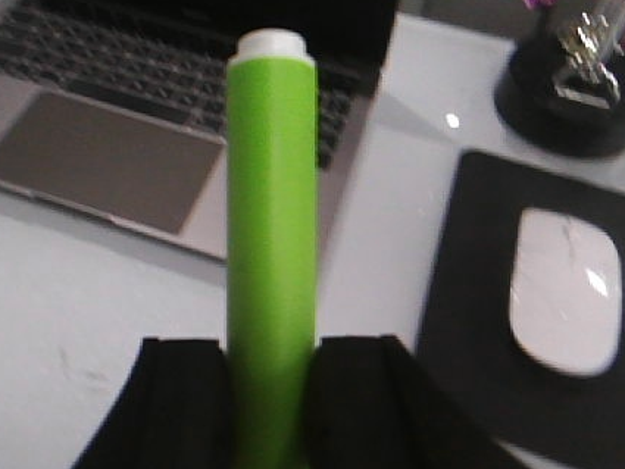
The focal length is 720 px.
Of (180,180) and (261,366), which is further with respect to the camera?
(180,180)

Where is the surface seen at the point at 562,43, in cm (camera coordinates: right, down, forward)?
(18.4, -14.2, 54.8)

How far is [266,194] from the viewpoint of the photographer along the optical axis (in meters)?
0.111

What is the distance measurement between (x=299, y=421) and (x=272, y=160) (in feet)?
0.133

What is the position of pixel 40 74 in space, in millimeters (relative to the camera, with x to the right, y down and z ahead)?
(-195, -115, 503)

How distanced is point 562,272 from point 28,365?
29.9 centimetres

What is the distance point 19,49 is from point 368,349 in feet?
1.591

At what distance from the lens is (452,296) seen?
0.437 metres

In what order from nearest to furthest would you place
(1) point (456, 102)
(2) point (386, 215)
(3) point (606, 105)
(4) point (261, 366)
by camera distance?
(4) point (261, 366)
(2) point (386, 215)
(3) point (606, 105)
(1) point (456, 102)

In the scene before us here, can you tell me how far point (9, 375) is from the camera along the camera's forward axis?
0.366m

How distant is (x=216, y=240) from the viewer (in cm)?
43.0

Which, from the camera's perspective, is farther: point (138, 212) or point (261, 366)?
point (138, 212)

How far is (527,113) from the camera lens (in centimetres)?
52.8

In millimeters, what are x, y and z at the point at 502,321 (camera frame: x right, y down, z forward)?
(108, 49, 430)

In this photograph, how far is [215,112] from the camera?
50.1 centimetres

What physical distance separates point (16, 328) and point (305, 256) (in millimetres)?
316

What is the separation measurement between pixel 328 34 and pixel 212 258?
21.5 centimetres

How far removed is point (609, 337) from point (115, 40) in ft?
1.283

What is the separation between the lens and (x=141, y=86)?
0.509m

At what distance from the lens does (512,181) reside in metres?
0.508

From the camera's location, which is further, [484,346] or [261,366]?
[484,346]

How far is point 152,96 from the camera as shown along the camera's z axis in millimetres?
504

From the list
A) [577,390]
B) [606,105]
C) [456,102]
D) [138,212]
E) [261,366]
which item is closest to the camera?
[261,366]
